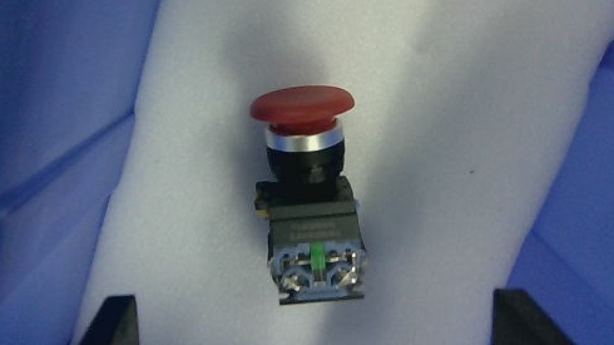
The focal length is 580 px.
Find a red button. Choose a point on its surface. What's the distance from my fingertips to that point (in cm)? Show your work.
Where the fingertips would meet: at (311, 304), depth ≈ 16.0 cm
Red button: at (303, 109), depth ≈ 20.2 cm
Ahead = object depth − fingertip depth = 20.2 − 16.0 = 4.2 cm
Right of the fingertips ≈ 0.1 cm
Down from the fingertips ≈ -5.2 cm
Total distance = √(ahead² + right² + down²) = √(4.2² + 0.1² + (-5.2)²) = 6.7 cm
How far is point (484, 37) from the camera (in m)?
0.231
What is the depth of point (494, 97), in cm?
23.5
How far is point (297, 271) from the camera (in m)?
0.211
